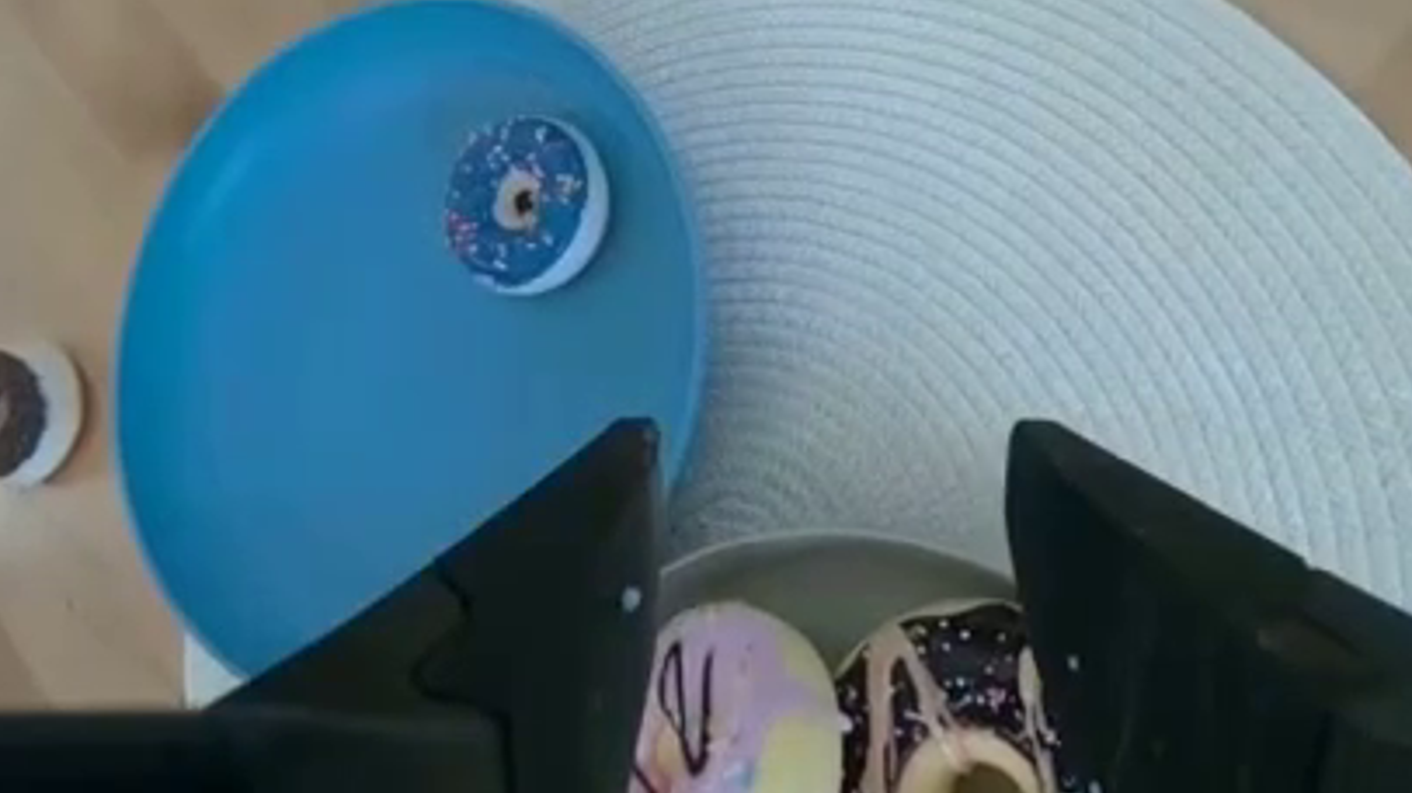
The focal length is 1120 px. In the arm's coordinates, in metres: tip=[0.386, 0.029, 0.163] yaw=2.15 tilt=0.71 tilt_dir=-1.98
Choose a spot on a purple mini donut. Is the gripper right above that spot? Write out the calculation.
Purple mini donut: at (519, 203)
Where the gripper would land: (1123, 502)
Error right in the picture ≈ -0.152 m
Error up in the picture ≈ 0.082 m
Picture right, in the arm's axes = (cos(yaw), sin(yaw)) = (cos(2.15), sin(2.15)) = (-0.547, 0.837)
Picture up, in the arm's axes = (-sin(yaw), cos(yaw)) = (-0.837, -0.547)
Move = error right × picture right + error up × picture up = -0.152 × (-0.547, 0.837) + 0.082 × (-0.837, -0.547) = (0.015, -0.172) m
Target = tip + move = (0.386, 0.029) + (0.015, -0.172) = (0.401, -0.143) m
Distance to move = √(0.015² + (-0.172)²) = 0.173 m
Lined up (within 0.02 m)? 0.173 ≥ 0.02, so no
